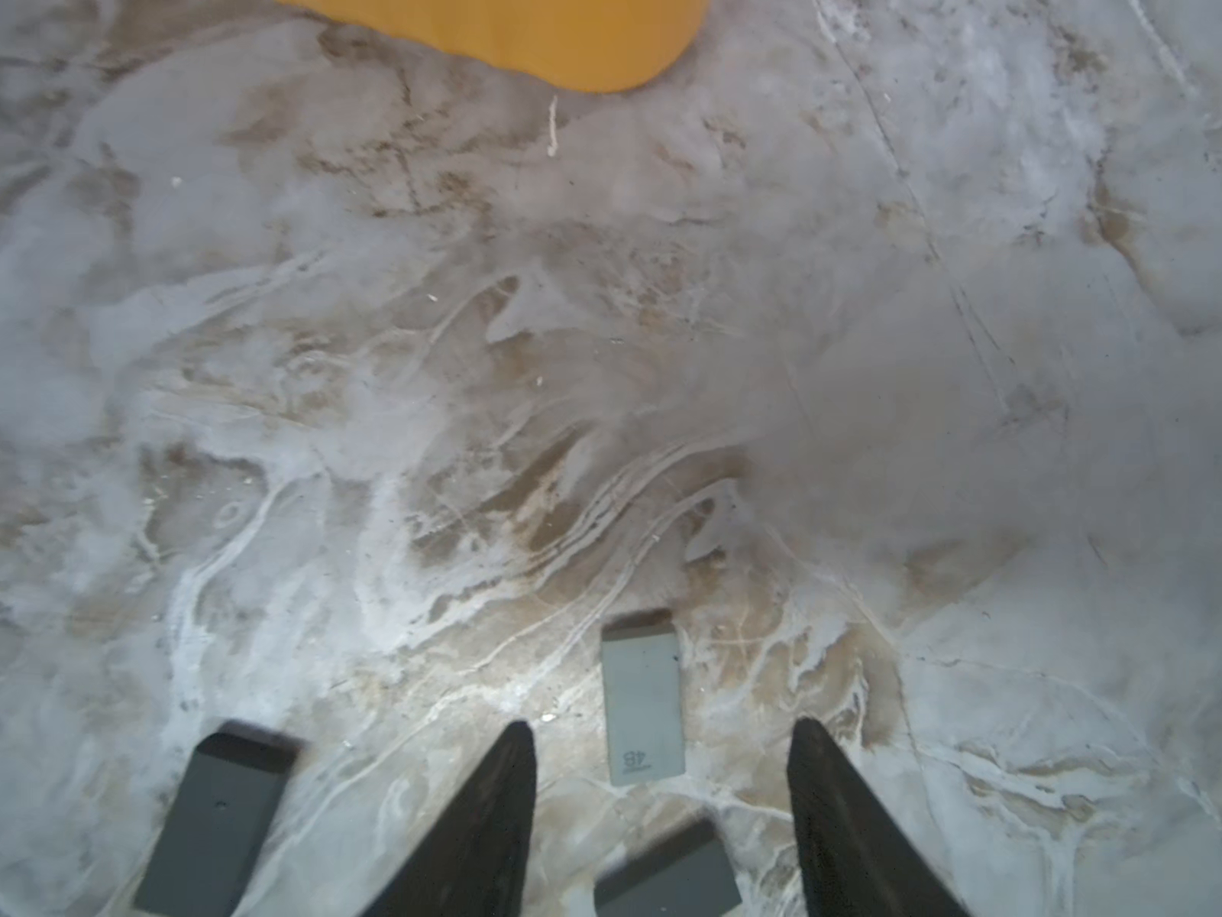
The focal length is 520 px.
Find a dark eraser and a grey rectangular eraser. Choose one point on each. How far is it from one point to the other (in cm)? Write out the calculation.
Dark eraser: pixel (235, 778), depth ~ 14.7 cm
Grey rectangular eraser: pixel (638, 651), depth ~ 16.5 cm
Difference across the image ~ 11.7 cm
Depth difference = 16.5 - 14.7 = 1.8 cm
Distance = sqrt(difference across the image**2 + depth difference**2) = sqrt(11.7**2 + 1.8**2) = 11.8 cm
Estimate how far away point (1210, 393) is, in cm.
21.1
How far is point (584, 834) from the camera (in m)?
0.173
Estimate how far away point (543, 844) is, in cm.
17.1
